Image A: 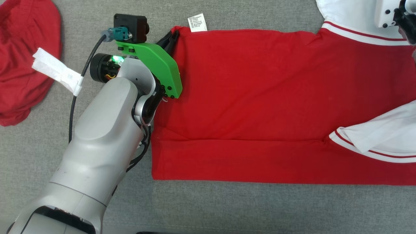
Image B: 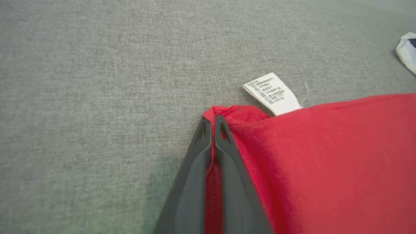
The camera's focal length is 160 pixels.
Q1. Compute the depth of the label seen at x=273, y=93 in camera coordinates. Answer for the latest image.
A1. roughly 102mm

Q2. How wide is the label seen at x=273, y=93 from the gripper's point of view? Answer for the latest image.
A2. roughly 30mm

